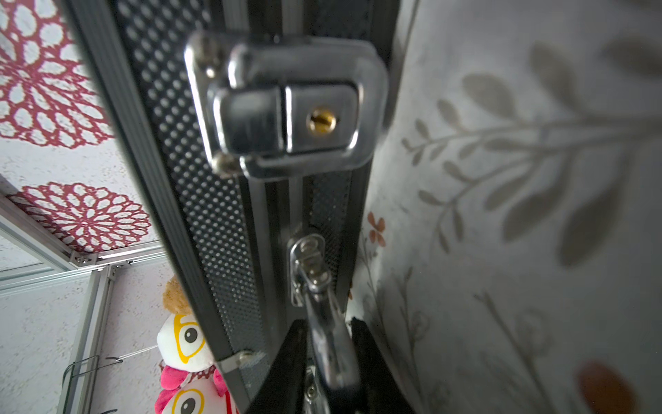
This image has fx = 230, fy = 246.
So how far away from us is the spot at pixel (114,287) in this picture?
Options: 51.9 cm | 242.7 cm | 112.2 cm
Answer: 51.9 cm
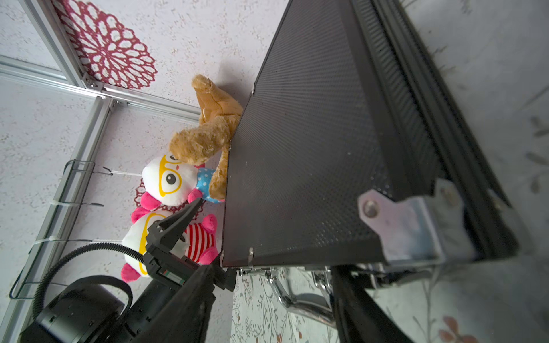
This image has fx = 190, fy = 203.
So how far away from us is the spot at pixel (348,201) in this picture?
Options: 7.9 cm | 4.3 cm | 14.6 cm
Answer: 7.9 cm
